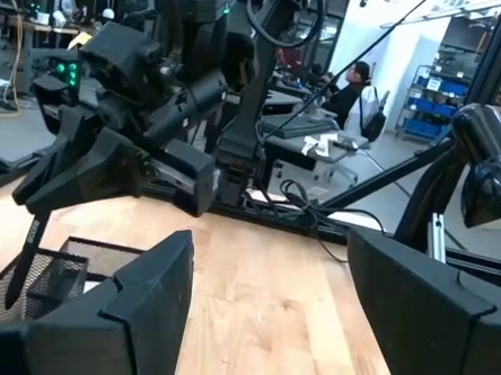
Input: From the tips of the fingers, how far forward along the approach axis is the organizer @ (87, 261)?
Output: 0.169 metres in the pointing direction.
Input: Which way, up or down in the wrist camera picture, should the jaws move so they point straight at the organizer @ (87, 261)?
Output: The gripper should go down.
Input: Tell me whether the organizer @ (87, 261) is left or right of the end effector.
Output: Pretty sure it's left.
